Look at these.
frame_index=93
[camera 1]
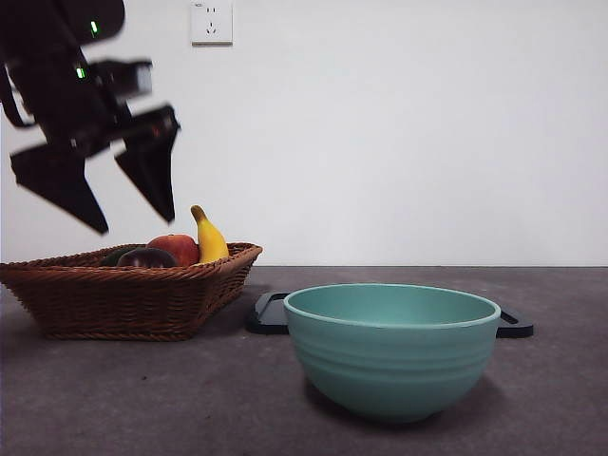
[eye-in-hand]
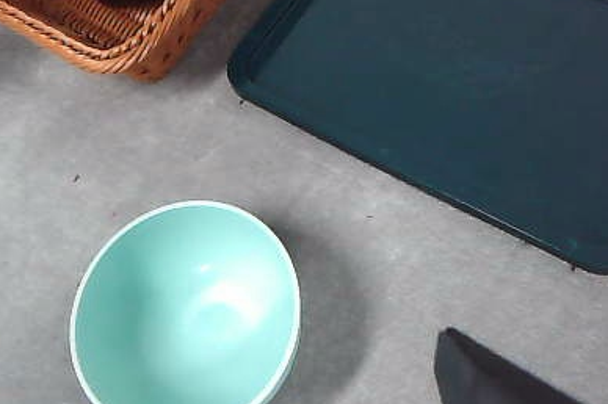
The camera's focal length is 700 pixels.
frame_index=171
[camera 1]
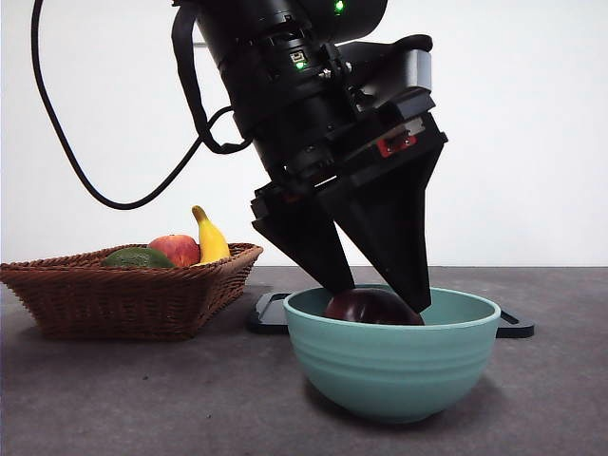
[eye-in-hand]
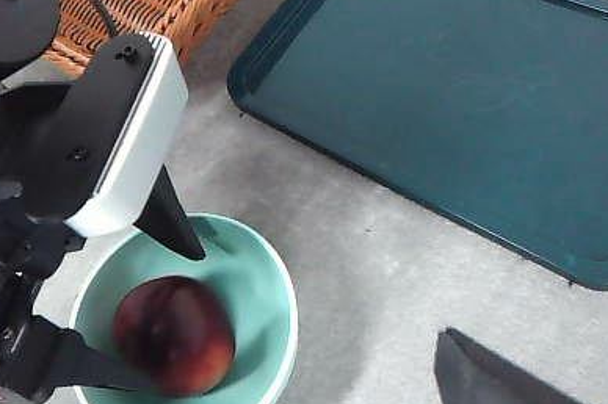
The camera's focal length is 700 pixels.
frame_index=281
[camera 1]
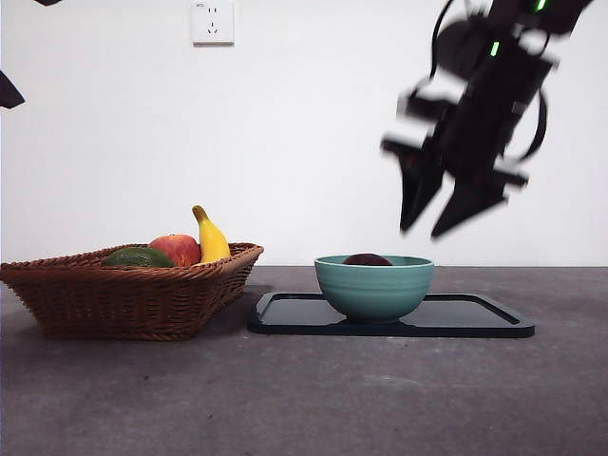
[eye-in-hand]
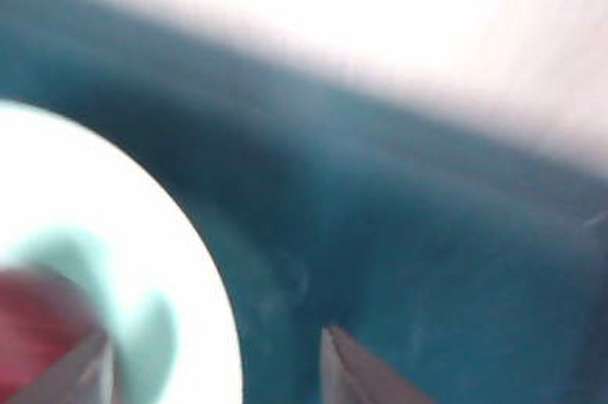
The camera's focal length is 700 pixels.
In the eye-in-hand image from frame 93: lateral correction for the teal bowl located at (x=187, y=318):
Left
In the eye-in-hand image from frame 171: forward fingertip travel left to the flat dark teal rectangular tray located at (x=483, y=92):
0.297m
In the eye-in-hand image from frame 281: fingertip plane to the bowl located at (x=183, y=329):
0.054m
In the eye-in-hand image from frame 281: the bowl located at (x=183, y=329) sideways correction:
0.008m to the left
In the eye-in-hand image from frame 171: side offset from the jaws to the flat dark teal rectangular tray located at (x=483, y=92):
0.156m to the right
